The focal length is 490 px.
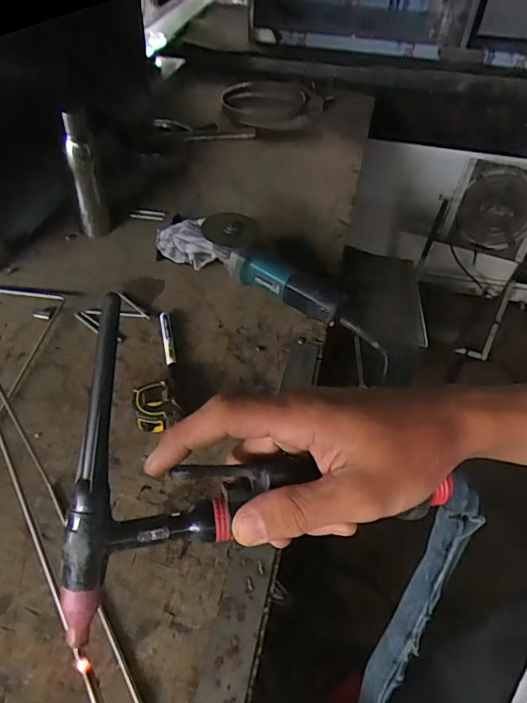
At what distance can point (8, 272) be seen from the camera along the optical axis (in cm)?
88.5

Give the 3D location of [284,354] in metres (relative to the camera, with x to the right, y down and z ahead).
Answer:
(0.034, 0.005, 0.798)

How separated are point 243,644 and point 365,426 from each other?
1.273 ft

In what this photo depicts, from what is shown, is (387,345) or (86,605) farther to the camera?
(387,345)

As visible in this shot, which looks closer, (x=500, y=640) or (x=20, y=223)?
(x=500, y=640)

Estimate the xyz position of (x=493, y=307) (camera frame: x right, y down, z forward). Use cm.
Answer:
(89.5, -17.2, 191.2)

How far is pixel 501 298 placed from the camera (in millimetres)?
2003

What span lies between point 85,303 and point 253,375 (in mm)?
325

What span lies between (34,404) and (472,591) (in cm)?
60.1

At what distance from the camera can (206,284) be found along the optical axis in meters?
0.894

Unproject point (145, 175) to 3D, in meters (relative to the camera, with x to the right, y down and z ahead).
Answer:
(-0.276, -0.412, 1.150)

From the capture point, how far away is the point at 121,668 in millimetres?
486

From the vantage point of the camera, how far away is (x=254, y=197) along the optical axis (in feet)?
3.609

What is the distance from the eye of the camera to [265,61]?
1.627 meters

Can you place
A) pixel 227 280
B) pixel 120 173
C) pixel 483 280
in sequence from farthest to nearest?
pixel 483 280
pixel 120 173
pixel 227 280

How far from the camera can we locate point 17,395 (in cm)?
70.5

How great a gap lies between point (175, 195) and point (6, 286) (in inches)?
17.82

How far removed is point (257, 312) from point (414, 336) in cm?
35.5

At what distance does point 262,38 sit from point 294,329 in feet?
4.597

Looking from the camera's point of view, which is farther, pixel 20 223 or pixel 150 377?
pixel 20 223

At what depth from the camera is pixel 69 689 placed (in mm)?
472

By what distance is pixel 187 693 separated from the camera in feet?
1.564

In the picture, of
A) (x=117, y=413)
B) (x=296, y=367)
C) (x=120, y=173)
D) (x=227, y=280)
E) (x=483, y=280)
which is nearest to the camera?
(x=117, y=413)
